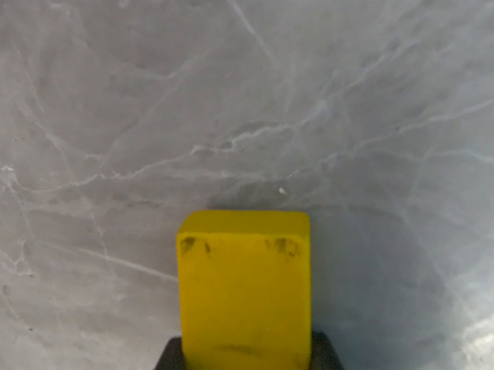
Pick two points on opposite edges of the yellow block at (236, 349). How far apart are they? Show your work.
Real size ≈ 2.9 cm
Opposite edges: (183, 350), (310, 348)
Apparent size = sqrt((310 - 183)^2 + (350 - 348)^2) = 127 px
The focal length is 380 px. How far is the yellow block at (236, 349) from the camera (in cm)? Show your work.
Distance = focal length * real size / apparent size = 380 * 2.9 / 127 = 8.7 cm
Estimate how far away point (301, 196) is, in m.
0.092
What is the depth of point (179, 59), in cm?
9.6
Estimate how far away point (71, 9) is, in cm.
10.2
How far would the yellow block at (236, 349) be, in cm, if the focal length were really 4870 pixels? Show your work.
Distance = focal length * real size / apparent size = 4870 * 2.9 / 127 = 111.2 cm
